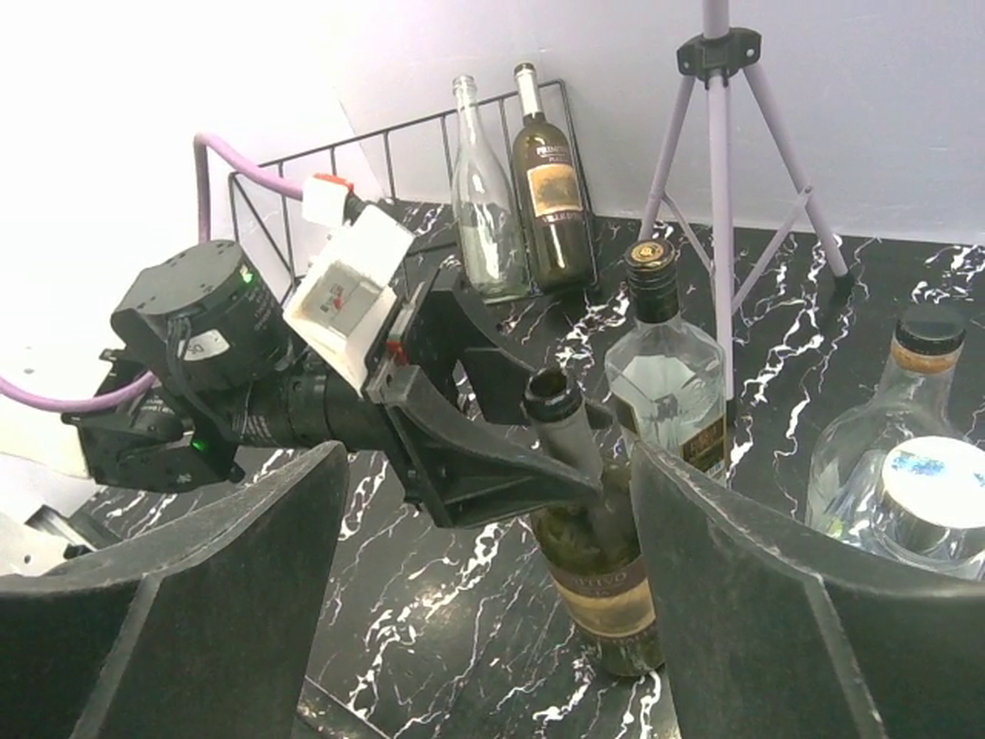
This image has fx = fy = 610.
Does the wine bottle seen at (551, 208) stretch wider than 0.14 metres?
no
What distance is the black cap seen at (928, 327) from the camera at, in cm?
29.1 centimetres
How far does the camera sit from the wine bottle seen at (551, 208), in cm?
73.5 centimetres
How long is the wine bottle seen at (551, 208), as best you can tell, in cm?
29.6 centimetres
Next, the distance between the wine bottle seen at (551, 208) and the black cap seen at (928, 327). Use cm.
49.9 centimetres
